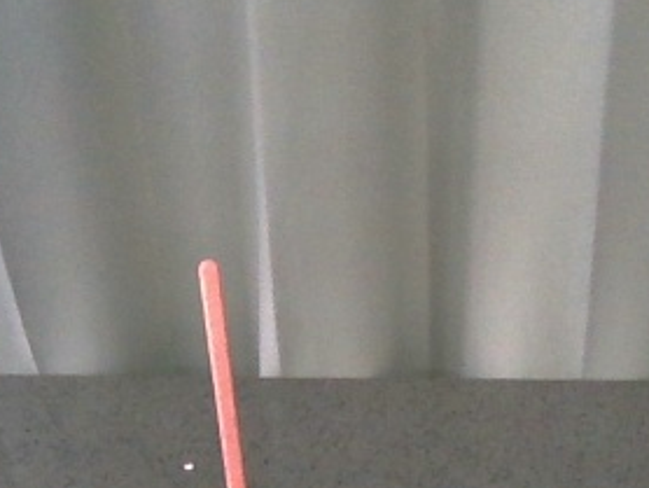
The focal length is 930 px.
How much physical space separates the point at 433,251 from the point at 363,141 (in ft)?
0.332

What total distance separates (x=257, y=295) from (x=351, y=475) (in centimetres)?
14.7

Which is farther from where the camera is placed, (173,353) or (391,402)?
(173,353)

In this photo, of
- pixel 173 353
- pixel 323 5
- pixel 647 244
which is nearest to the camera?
pixel 323 5

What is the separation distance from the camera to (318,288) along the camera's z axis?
61.4cm

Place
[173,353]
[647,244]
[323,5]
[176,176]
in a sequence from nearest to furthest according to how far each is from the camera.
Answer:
1. [323,5]
2. [647,244]
3. [176,176]
4. [173,353]

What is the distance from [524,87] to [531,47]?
24 millimetres

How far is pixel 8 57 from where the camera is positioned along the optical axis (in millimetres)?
554

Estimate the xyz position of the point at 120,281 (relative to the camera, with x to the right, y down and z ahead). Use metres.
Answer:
(-0.138, 0.026, 0.643)

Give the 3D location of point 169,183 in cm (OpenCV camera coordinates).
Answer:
(-10.1, -3.9, 62.4)

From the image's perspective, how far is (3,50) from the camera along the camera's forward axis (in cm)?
55.1

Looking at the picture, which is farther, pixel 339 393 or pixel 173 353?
pixel 173 353

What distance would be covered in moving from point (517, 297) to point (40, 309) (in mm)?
320

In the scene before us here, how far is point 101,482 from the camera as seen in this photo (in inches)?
21.83

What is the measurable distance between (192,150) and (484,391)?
25.0 cm

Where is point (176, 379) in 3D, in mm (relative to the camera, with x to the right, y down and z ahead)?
(-102, 94, 646)

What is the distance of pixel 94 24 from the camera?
56.5 cm

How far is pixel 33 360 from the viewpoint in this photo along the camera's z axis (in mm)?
658

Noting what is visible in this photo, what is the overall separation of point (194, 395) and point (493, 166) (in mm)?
249

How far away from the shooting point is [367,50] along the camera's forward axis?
544mm

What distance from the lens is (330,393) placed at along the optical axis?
0.624 meters

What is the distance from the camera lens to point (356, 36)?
53.9 cm
